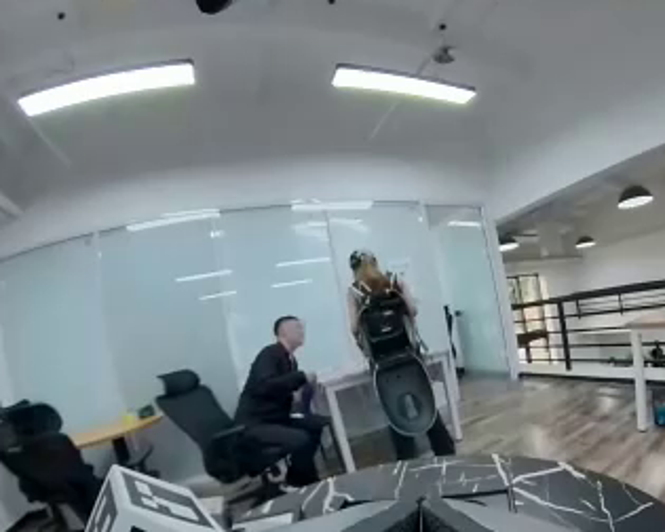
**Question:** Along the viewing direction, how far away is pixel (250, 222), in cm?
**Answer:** 321 cm.

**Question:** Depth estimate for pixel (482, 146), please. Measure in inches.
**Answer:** 160 in.

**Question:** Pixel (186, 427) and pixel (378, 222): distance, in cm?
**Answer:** 263 cm.

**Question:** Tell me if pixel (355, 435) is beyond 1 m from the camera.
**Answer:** Yes.

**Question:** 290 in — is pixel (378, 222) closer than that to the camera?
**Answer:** Yes.

